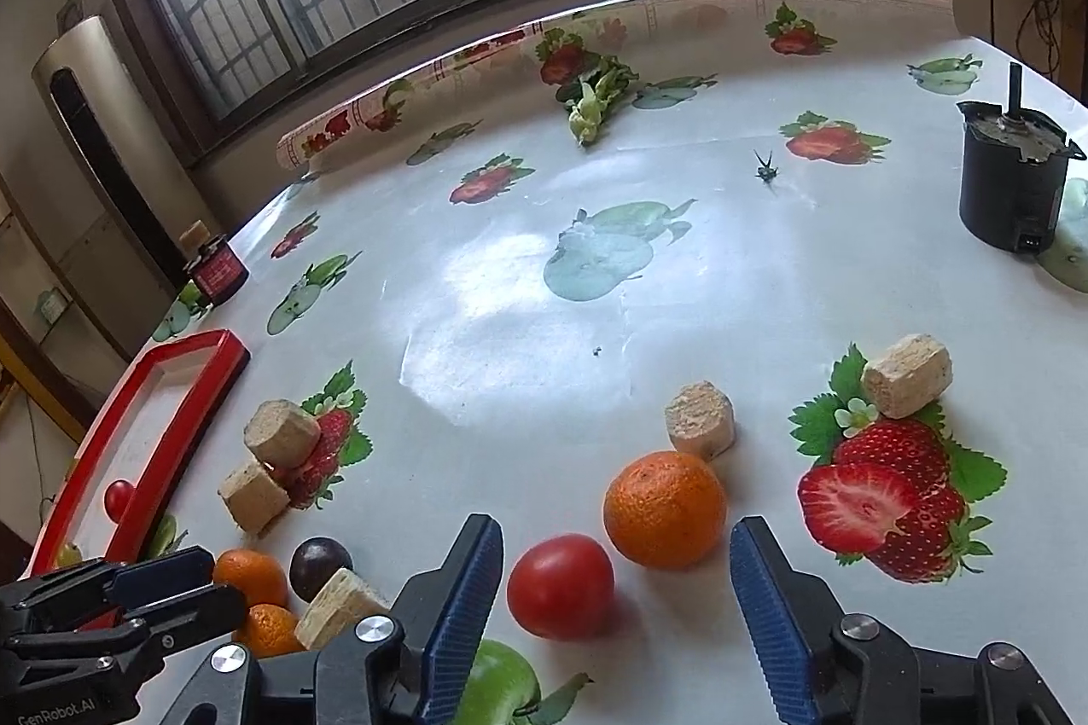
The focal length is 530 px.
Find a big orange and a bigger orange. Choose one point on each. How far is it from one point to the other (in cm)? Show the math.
Big orange: pixel (241, 568), depth ~ 17.0 cm
Bigger orange: pixel (668, 506), depth ~ 14.4 cm
Difference across the image ~ 17.6 cm
Depth difference = 17.0 - 14.4 = 2.6 cm
Straight-line distance = sqrt(difference across the image**2 + depth difference**2) = sqrt(17.6**2 + 2.6**2) = 17.8 cm
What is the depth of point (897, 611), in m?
0.129
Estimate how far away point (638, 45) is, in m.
0.503
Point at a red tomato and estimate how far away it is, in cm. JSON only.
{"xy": [559, 591], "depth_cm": 14.0}
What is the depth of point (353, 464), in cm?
23.1
